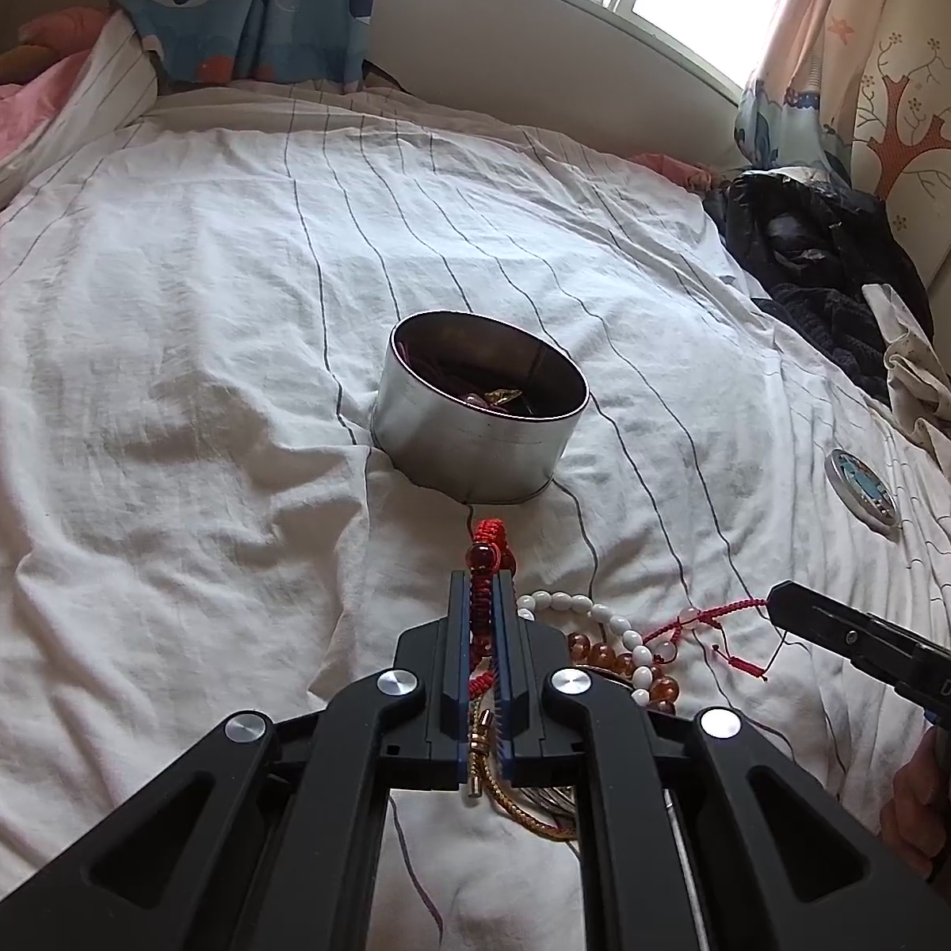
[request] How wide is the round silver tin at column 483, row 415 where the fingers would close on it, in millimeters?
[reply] 89 millimeters
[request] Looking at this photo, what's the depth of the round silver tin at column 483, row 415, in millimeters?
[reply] 193 millimeters
